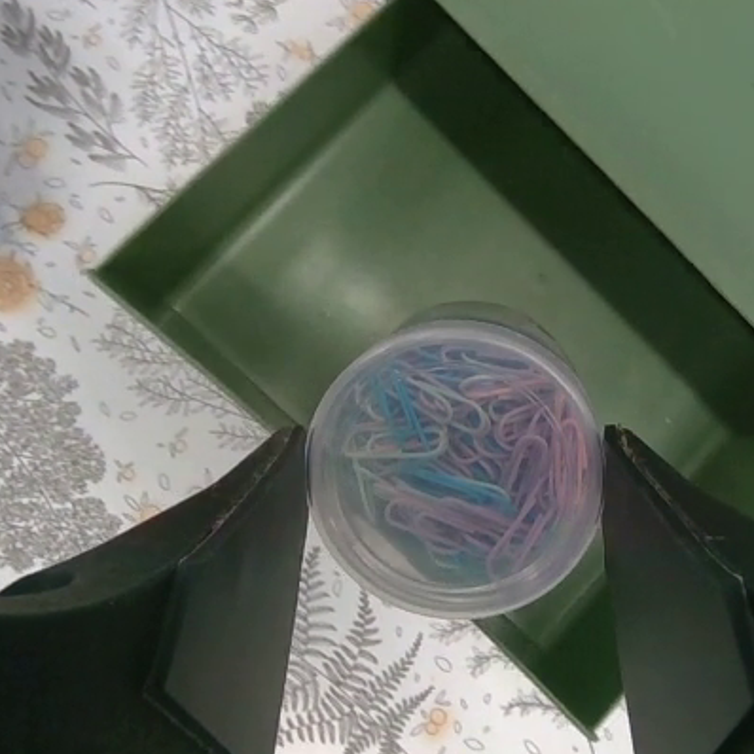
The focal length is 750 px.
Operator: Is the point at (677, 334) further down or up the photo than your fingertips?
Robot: up
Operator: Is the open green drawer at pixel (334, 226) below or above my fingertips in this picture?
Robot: above
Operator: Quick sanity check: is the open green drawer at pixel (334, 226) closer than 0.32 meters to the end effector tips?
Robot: yes
